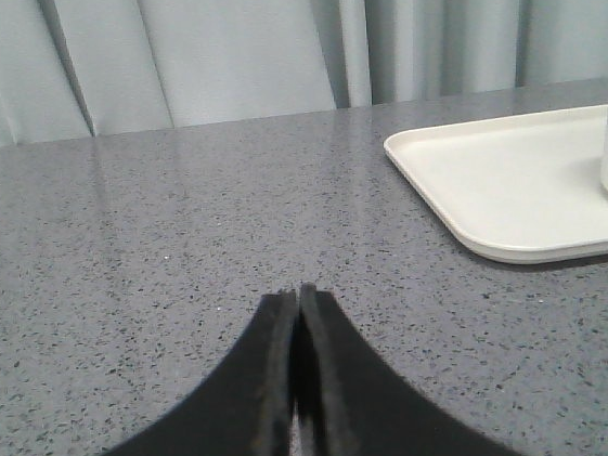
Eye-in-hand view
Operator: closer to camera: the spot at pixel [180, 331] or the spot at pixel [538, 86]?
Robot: I'd say the spot at pixel [180, 331].
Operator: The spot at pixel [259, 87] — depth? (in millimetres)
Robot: 579 mm.
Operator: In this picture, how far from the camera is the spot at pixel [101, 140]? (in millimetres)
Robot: It's 578 mm away.
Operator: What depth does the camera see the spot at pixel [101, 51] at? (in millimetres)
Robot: Around 538 mm.
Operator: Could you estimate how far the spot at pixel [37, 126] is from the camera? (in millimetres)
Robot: It's about 570 mm away.
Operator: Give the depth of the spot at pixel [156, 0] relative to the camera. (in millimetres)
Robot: Somewhere near 523 mm.
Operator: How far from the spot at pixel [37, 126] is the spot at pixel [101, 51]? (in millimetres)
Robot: Best guess: 112 mm.
